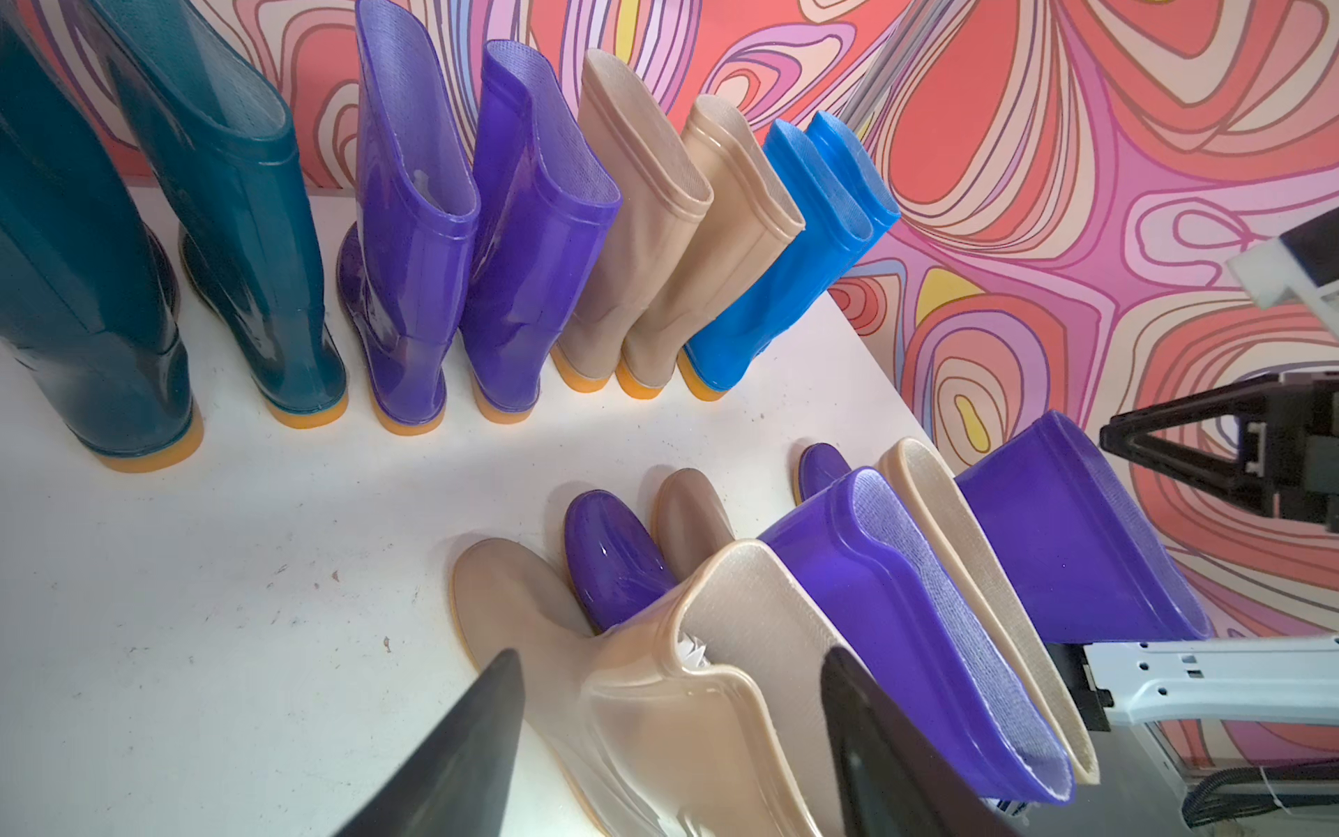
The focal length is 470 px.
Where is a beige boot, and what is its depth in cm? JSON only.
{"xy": [746, 777], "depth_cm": 17.6}
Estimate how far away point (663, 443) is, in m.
0.548
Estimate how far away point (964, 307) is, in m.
0.747
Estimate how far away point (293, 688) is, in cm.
31.6
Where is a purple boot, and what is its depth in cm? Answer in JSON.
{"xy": [551, 196], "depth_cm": 27.1}
